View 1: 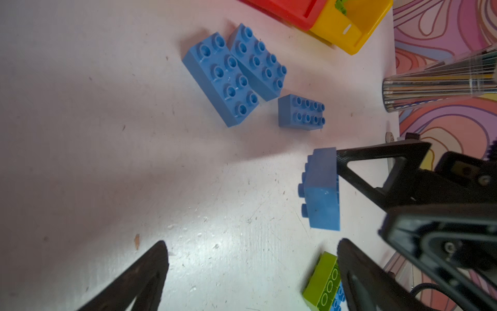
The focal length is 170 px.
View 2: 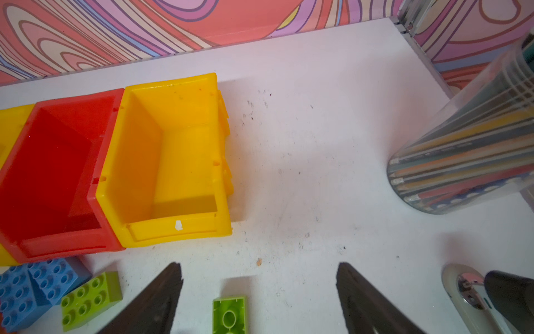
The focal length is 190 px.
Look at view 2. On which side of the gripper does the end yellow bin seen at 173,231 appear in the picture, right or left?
Left.

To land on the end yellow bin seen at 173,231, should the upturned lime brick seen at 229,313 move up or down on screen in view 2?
Up.

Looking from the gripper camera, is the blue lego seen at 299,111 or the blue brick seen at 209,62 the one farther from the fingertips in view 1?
The blue lego.

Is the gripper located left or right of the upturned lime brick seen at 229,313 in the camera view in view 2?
Right.

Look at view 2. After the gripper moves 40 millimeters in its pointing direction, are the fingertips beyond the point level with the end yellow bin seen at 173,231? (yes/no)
No.

